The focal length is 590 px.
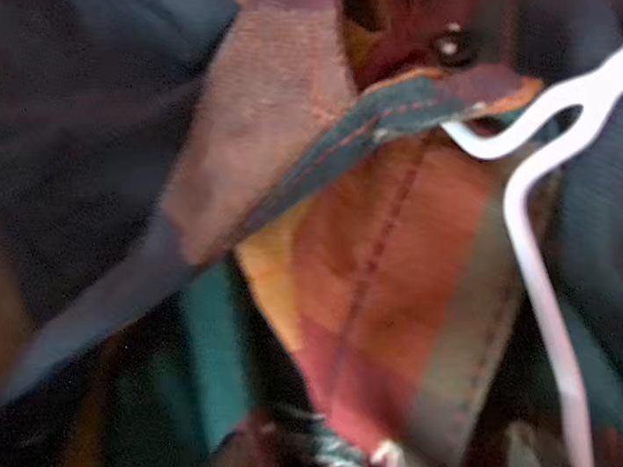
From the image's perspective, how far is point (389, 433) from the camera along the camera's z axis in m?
0.120

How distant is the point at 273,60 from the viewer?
0.125m

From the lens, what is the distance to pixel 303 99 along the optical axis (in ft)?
0.382

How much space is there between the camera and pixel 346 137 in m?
0.111
